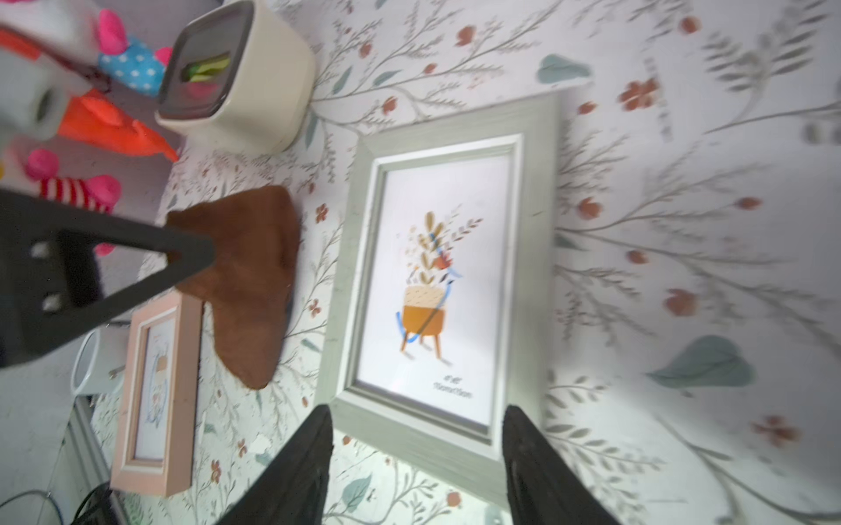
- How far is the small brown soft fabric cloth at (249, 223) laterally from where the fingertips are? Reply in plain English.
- For the fingers to line up with the small brown soft fabric cloth at (249, 223), the hand should shift 14.1 cm left.
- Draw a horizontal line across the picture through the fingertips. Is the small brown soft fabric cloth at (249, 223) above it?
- Yep.
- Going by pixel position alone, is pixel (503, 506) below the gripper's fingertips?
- Yep.
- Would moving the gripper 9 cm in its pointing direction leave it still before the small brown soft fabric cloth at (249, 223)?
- Yep
